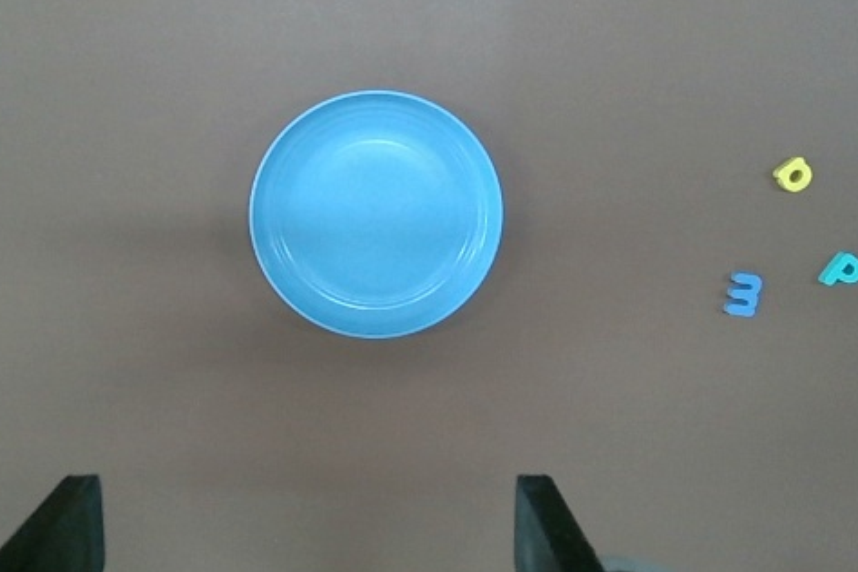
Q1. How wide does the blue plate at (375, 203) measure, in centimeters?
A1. 19.6 cm

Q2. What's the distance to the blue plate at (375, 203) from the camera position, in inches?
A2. 22.1 in

